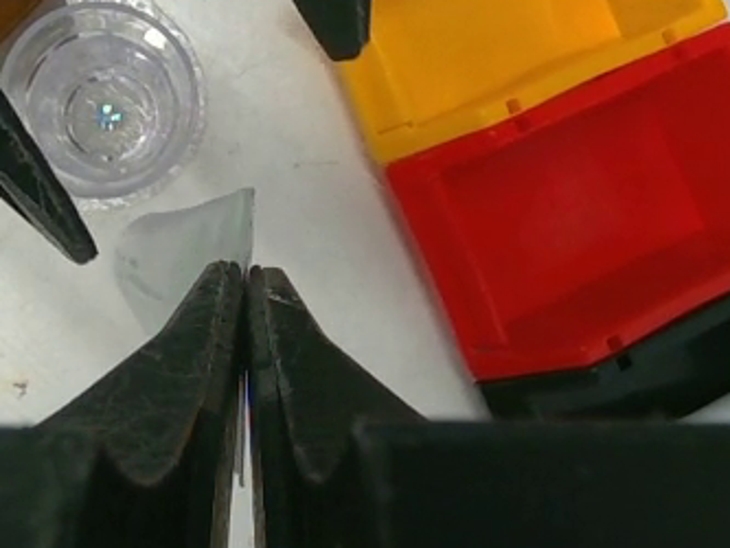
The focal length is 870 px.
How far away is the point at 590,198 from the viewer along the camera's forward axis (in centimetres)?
50.5

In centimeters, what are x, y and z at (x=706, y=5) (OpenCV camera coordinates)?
(16.7, -13.2, 43.1)

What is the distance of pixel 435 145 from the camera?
0.423 m

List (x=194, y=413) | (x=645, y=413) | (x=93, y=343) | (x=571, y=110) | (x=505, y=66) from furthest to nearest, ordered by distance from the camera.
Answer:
1. (x=645, y=413)
2. (x=505, y=66)
3. (x=93, y=343)
4. (x=571, y=110)
5. (x=194, y=413)

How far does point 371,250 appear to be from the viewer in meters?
0.478

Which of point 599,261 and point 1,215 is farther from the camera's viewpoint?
point 599,261

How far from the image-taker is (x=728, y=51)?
433mm

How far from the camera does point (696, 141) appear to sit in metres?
0.488

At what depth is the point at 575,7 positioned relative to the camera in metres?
0.495

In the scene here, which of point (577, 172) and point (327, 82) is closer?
point (327, 82)

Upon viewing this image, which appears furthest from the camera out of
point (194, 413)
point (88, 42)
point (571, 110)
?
point (571, 110)

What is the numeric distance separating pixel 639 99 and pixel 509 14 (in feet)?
0.291

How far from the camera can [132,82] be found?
16.79 inches

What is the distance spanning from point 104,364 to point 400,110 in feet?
0.661

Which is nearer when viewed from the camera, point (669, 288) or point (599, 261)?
point (669, 288)

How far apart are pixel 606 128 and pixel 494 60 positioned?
0.075 meters

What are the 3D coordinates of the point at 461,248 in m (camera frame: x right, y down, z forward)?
(0.047, -0.014, 0.442)

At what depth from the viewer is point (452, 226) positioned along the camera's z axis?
438 mm

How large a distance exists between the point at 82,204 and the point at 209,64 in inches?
3.96

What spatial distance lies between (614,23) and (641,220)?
0.373 ft

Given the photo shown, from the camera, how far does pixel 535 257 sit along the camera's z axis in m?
0.499

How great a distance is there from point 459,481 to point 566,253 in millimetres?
483

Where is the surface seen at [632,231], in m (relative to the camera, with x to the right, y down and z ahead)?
(0.151, -0.026, 0.513)
